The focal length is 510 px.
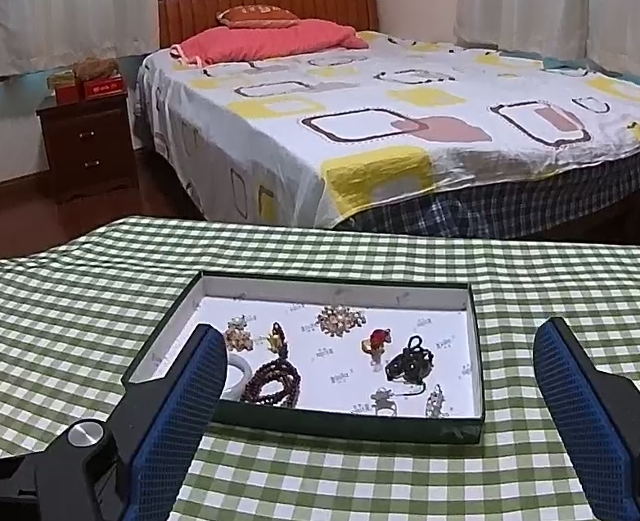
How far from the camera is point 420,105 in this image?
1.192m

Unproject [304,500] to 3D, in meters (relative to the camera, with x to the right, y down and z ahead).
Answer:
(-0.016, 0.189, 0.364)

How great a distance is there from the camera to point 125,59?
7.763 feet

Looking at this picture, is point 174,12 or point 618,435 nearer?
point 618,435

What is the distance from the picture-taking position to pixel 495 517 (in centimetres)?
33.0

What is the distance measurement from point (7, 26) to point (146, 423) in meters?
2.645

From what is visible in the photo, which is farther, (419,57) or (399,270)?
(419,57)

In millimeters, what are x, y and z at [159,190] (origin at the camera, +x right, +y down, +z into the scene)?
(-771, -316, 2298)

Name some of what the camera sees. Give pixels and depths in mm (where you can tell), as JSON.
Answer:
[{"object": "red ring", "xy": [378, 338]}, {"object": "black pendant", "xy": [410, 363], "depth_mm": 487}]

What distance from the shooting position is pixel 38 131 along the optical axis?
2.348 meters

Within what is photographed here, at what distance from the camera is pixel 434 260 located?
0.705 m

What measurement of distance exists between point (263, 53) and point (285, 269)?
5.780 ft

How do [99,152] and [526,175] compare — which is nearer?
[526,175]

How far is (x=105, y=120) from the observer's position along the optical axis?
2175mm

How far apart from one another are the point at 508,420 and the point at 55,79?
249.2 centimetres

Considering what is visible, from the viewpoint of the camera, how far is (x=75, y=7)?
208.0 centimetres

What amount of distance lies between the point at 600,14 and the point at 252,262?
5.508ft

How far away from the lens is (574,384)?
3.72 inches
